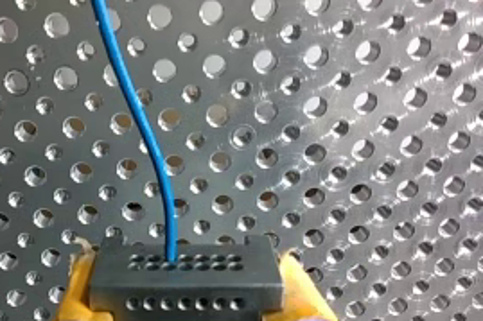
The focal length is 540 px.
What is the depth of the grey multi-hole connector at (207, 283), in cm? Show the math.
Real span ≈ 4.0 cm
Opposite edges: (90, 285), (280, 282)
Span in pixels = √((280 - 90)² + (285 - 282)²) = 190 px
Distance = focal length · real span / span in pixels = 540 · 4.0 / 190 = 11.4 cm
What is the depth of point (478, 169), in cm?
23.4
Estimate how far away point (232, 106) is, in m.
0.223
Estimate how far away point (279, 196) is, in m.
0.239
